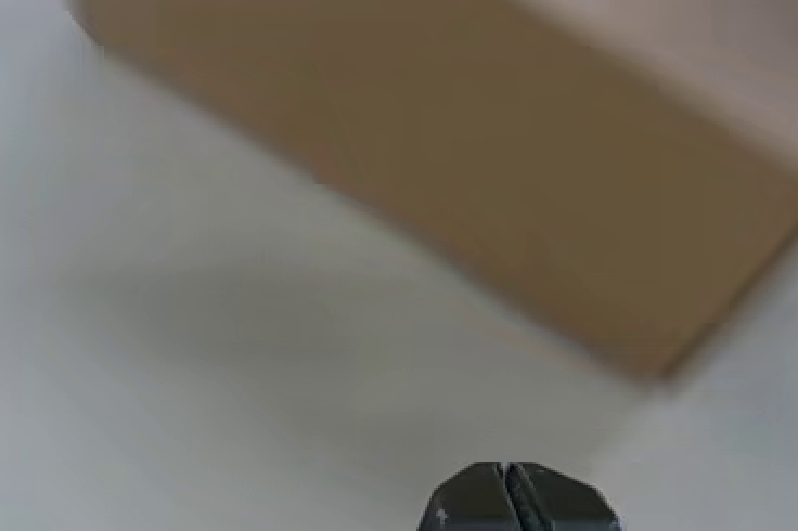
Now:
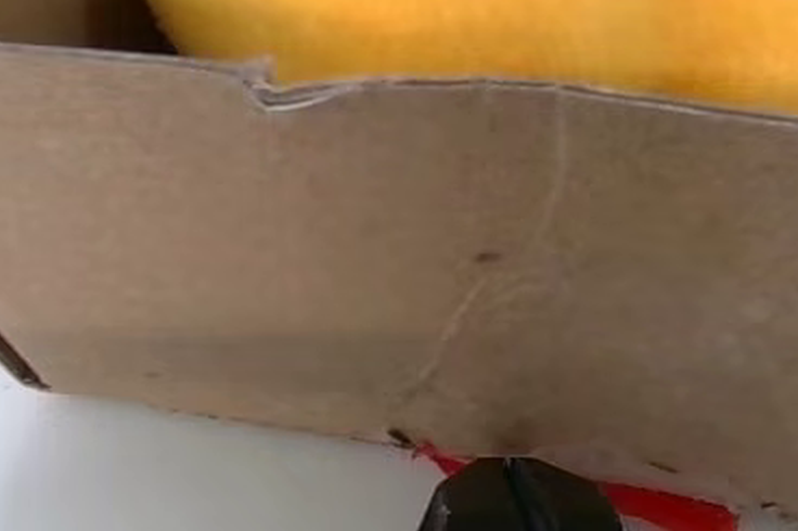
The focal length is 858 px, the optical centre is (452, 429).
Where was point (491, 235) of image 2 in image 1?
moved
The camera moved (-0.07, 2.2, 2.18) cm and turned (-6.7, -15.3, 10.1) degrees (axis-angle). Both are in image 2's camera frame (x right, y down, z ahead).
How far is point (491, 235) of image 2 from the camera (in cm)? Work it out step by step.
Match in image 1: it moved, so can't triangulate
Depth ≈ 6.4 cm
